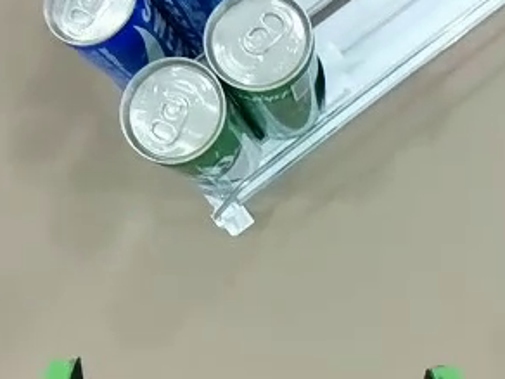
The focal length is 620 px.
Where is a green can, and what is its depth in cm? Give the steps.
Pixel: (262, 51)
Edge pixels: (229, 90), (312, 31)
Span in pixels = √((312 − 229)² + (90 − 31)²) = 102 px
Actual span ≈ 4.9 cm
Depth = focal length × actual span ÷ span in pixels = 620 × 4.9 ÷ 102 = 29.8 cm
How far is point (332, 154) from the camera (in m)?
0.418
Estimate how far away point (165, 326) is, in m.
0.431
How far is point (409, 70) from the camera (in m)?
0.407
